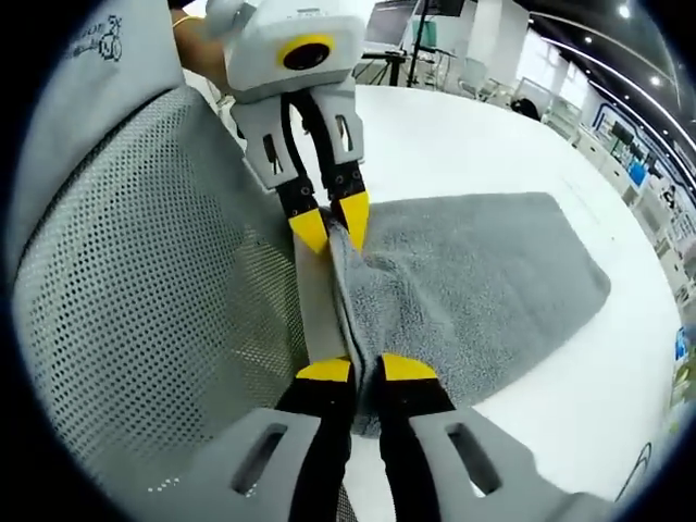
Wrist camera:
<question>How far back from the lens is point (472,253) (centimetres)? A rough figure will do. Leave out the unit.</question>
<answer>18</answer>
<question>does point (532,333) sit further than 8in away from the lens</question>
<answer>No</answer>
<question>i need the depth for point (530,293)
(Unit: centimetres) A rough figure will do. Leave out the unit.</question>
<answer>16</answer>
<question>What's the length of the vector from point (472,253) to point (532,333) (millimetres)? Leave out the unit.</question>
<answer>86</answer>
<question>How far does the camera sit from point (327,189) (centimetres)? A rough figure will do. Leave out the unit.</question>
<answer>15</answer>
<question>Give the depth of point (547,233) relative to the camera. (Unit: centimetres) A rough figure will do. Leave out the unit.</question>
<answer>21</answer>
